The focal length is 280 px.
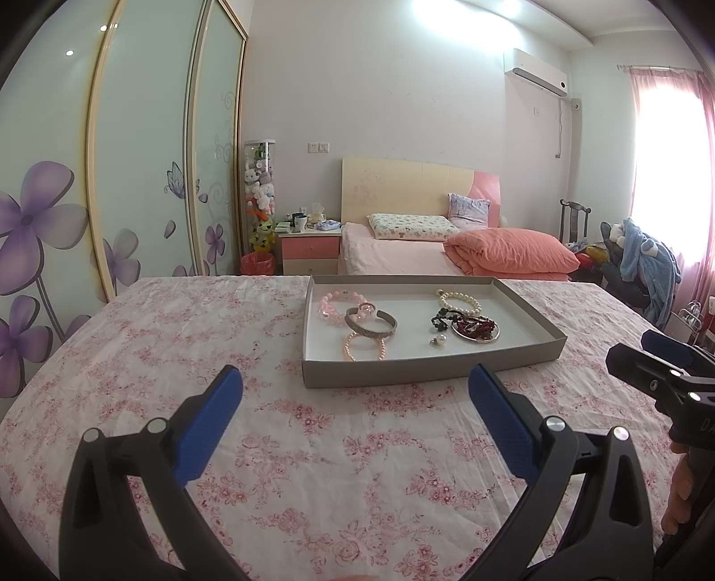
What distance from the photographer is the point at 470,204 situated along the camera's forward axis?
7.059ft

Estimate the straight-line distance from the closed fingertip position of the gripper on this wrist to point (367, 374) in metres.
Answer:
0.13

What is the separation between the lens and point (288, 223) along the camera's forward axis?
207.8 centimetres

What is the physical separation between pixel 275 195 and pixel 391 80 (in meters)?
1.43

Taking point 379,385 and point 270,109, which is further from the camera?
point 270,109

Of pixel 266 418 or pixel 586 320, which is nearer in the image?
pixel 266 418

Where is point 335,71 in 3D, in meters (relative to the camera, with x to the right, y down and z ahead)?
(-0.171, -1.847, 1.751)

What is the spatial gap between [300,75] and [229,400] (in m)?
2.50

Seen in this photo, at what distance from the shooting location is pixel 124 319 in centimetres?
32.4

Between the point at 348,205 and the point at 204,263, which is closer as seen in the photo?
the point at 204,263

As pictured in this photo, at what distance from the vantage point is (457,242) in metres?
1.52

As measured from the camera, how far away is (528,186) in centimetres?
232.0

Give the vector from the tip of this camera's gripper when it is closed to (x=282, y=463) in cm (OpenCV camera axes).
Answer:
(-5.6, 9.6, 4.4)

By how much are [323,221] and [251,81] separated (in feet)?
4.71

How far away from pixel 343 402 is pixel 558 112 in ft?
11.75

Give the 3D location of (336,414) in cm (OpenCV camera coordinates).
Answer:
(-1.8, 10.9, 22.5)

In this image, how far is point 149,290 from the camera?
424 millimetres

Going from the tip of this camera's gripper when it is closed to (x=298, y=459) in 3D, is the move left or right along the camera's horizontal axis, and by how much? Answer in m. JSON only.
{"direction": "left", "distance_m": 0.044}

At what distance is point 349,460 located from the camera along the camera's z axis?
0.18m

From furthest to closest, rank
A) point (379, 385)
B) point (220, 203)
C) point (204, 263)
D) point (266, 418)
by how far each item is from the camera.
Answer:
point (220, 203), point (204, 263), point (379, 385), point (266, 418)

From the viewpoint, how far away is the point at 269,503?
141 millimetres

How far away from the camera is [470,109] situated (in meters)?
1.97

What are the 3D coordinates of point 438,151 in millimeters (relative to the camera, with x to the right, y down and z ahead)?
(723, -1241, 2127)

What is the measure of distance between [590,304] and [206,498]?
0.71 meters

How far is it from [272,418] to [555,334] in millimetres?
358

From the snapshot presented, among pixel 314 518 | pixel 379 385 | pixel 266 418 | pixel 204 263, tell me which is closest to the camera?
pixel 314 518

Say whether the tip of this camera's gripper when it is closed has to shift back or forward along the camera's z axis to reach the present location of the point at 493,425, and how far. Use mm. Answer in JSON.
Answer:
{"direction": "back", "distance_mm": 51}
